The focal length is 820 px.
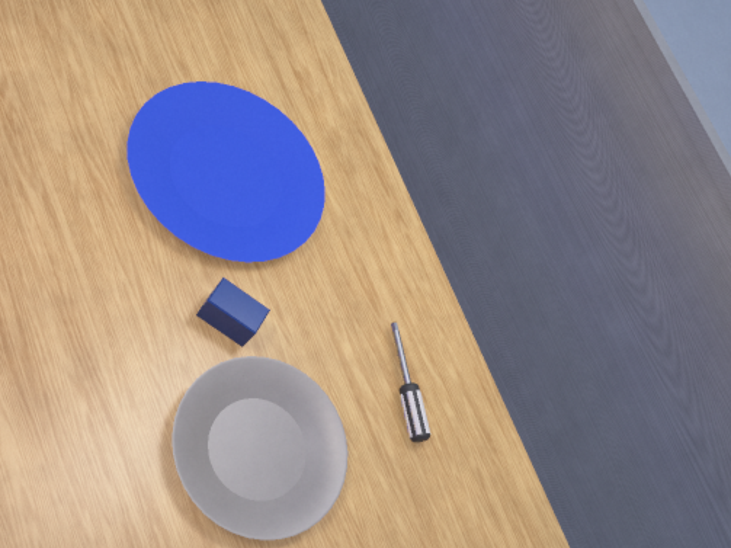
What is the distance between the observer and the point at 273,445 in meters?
0.797

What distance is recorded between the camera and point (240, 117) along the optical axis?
0.950m

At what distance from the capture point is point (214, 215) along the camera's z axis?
88.0cm

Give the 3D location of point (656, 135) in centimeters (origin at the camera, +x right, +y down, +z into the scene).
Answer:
(36.2, -17.1, 104.2)

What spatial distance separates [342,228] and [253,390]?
0.244 m

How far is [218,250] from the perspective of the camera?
33.45 inches

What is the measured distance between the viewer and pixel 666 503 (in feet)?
3.673

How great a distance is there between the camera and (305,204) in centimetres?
93.6

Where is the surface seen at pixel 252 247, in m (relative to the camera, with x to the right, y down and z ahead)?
(-0.122, -0.028, 0.874)

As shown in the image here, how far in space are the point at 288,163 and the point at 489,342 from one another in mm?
545

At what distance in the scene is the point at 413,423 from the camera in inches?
34.22

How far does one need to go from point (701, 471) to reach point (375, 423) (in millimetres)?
482

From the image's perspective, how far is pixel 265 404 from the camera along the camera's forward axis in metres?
0.811

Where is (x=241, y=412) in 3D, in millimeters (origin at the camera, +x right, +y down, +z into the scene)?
(-122, 136, 796)

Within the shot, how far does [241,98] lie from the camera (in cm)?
95.5

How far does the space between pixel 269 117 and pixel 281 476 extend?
0.421m

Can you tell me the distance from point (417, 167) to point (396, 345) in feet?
1.861
